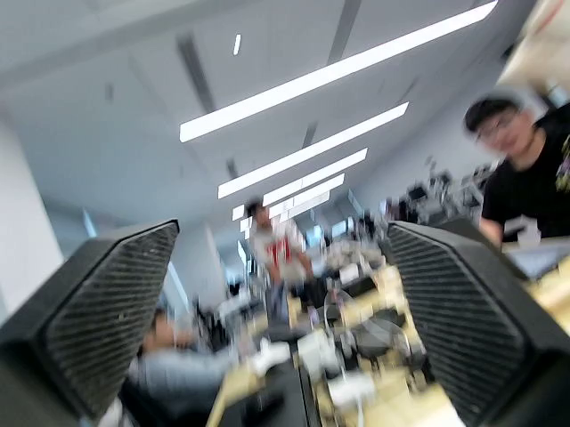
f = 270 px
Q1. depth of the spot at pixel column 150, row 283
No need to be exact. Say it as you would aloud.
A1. Eighty millimetres.

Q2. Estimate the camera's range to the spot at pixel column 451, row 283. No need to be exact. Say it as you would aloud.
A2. Sixty-four millimetres.

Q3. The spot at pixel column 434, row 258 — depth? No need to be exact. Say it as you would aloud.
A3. Seventy-one millimetres.

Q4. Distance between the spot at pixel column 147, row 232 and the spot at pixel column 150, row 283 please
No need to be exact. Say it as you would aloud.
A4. Fifteen millimetres.

